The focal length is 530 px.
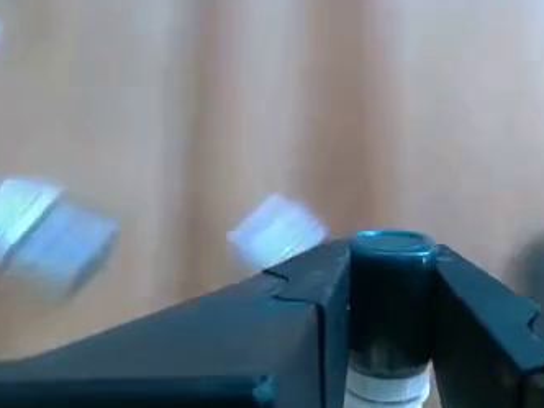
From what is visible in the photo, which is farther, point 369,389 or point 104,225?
point 104,225

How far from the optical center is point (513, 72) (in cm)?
23.2

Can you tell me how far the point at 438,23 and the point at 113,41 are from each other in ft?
0.448

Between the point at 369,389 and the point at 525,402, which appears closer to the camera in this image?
the point at 525,402

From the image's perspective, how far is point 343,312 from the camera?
0.084 m

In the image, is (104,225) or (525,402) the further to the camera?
(104,225)

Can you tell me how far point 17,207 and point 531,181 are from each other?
20.9cm

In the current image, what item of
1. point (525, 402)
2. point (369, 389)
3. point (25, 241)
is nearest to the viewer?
point (525, 402)

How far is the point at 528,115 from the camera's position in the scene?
0.232 metres

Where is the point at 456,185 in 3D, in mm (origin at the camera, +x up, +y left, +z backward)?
(8, -81, -223)

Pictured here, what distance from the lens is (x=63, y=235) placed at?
0.195 metres

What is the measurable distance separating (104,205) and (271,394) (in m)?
0.171

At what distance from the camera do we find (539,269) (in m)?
0.228

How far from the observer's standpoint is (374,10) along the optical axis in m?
0.221

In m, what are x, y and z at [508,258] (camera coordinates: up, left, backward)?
(-0.024, -0.105, -0.225)

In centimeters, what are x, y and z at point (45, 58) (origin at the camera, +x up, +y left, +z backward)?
(5.2, 8.0, -19.7)

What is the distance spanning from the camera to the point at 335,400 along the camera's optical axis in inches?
2.98

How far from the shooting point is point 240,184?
0.207 meters

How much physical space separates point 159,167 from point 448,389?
14.3cm

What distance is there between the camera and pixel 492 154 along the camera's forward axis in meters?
0.227

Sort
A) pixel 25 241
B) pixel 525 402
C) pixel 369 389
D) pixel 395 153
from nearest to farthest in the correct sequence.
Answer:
1. pixel 525 402
2. pixel 369 389
3. pixel 25 241
4. pixel 395 153

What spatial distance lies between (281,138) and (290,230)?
0.120ft

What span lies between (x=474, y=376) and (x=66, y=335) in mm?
157
